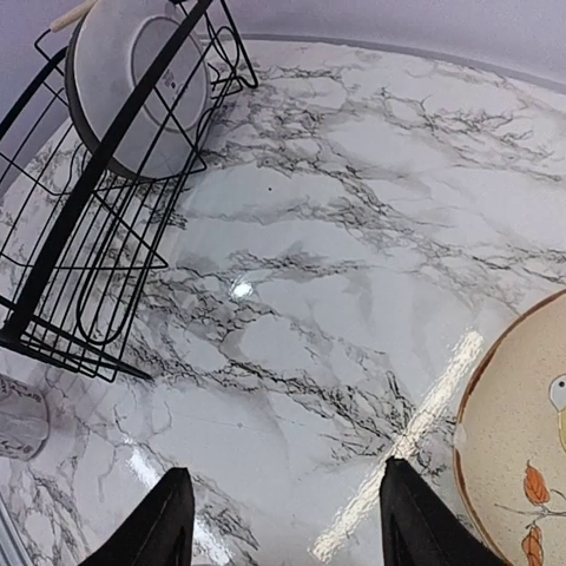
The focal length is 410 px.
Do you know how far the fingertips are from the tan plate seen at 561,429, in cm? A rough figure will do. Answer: 20
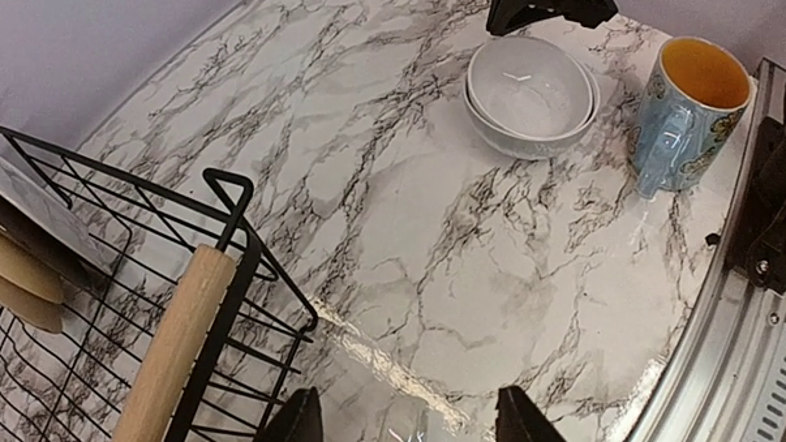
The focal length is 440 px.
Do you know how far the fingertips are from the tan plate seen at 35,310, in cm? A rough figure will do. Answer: 38
